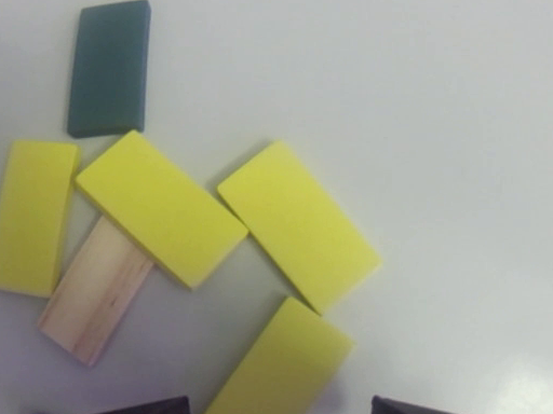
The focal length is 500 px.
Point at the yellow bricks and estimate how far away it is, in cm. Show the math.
Position in the image: (159, 209)
Edge pixels: (132, 239), (188, 177)
Size in pixels = √((188 - 132)² + (239 - 177)²) = 84 px
True size ≈ 2.1 cm
Distance = focal length × true size / size in pixels = 500 × 2.1 / 84 = 12.5 cm
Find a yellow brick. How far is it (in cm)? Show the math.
Position in the image: (284, 363)
Edge pixels: (240, 361), (307, 409)
Size in pixels = √((307 - 240)² + (409 - 361)²) = 82 px
True size ≈ 2.1 cm
Distance = focal length × true size / size in pixels = 500 × 2.1 / 82 = 12.8 cm
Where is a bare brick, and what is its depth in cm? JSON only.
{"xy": [94, 290], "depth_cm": 12.0}
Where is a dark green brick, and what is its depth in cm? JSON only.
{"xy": [108, 68], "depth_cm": 12.1}
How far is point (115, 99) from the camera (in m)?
0.121
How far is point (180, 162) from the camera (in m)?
0.126
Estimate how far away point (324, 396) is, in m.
0.126
